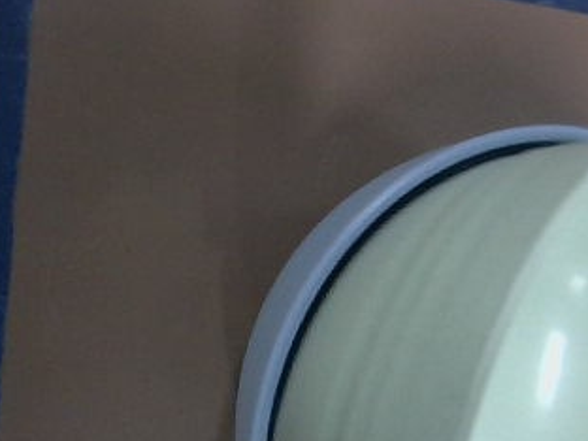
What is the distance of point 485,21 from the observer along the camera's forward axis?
0.242m

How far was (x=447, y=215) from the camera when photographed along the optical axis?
6.20 inches

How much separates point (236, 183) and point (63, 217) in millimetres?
43

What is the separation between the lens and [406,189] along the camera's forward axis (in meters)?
0.178

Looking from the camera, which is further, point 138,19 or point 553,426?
point 553,426

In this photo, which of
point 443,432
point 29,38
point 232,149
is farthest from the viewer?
point 232,149

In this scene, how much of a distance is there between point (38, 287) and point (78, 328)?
0.014 m

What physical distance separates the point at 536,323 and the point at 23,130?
0.138m

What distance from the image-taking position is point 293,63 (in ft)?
0.724

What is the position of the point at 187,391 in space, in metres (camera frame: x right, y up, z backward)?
(-0.027, -0.043, -0.220)

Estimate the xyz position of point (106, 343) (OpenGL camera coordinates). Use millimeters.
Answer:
(-45, -30, -211)

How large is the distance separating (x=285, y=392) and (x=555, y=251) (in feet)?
0.300

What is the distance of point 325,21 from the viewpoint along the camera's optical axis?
22.3 cm

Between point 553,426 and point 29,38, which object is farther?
point 553,426

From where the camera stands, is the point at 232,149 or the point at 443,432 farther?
the point at 232,149

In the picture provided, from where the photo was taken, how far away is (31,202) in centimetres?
20.1

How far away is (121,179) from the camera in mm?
208

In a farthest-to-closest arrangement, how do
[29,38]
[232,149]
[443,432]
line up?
[232,149] → [29,38] → [443,432]

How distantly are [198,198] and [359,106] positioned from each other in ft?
0.162

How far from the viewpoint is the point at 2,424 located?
20.5 cm

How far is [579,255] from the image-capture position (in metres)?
0.219

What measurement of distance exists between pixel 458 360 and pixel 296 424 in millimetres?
34

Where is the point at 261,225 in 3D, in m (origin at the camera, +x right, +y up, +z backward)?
(-0.008, -0.001, -0.222)
